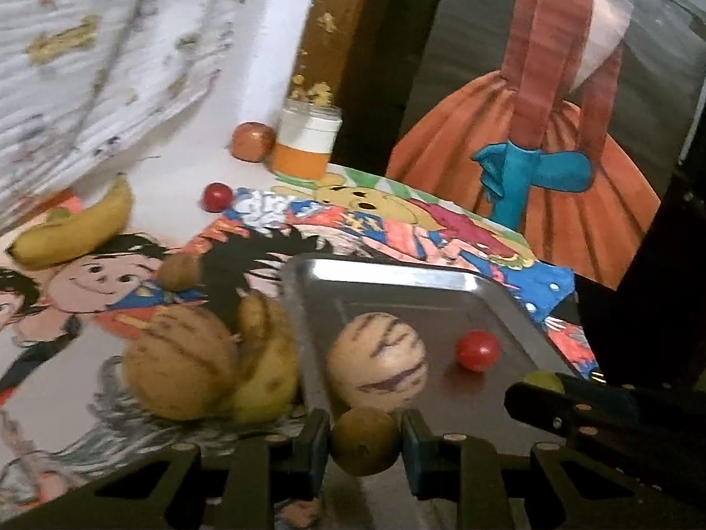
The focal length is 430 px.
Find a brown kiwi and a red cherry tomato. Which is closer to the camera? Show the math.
Brown kiwi: at (365, 440), depth ≈ 12.6 cm
Red cherry tomato: at (477, 350), depth ≈ 27.5 cm
Comparison: 12.6 < 27.5
Closer: brown kiwi
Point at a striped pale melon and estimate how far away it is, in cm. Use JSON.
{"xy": [377, 361], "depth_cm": 20.4}
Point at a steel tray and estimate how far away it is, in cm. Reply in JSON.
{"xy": [389, 269], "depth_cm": 36.6}
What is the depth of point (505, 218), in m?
0.85
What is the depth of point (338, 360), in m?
0.21
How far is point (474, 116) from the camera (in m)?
0.76
